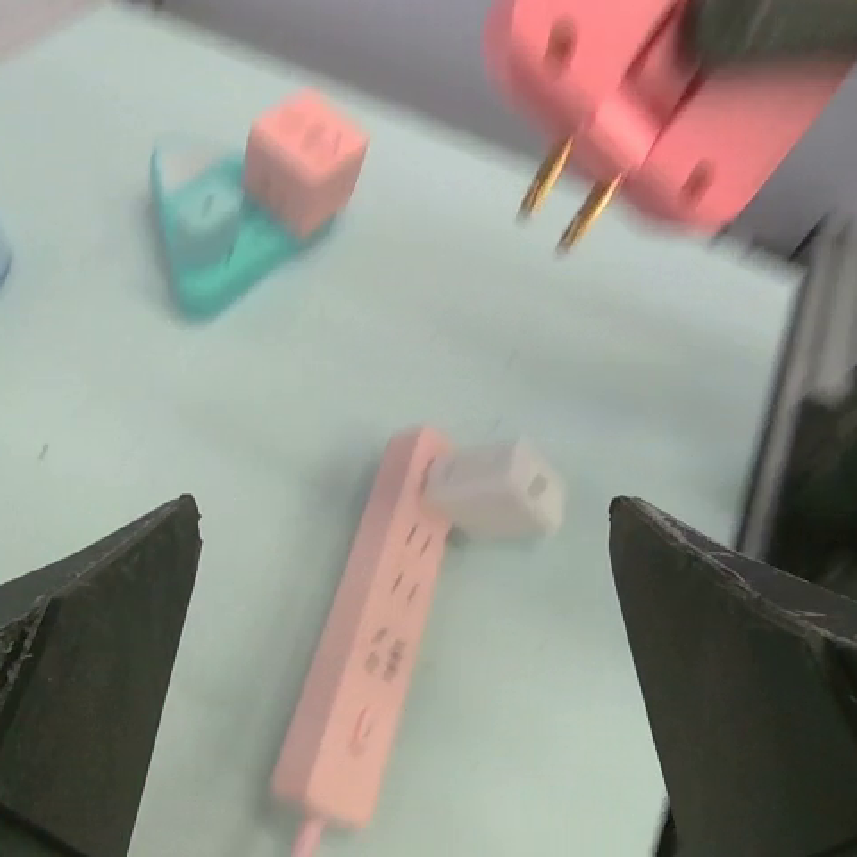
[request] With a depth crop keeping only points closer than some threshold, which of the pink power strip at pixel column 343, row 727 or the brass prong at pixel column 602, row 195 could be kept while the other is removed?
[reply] the brass prong
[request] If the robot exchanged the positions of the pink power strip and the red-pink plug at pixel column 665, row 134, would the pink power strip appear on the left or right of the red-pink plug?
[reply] right
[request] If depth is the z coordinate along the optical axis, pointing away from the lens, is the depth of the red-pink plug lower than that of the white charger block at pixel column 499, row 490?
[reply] yes
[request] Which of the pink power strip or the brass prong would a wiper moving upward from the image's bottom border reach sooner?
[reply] the pink power strip
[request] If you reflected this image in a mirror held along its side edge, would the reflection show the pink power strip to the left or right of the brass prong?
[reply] right
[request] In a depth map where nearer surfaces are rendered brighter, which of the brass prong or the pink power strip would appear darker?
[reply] the pink power strip
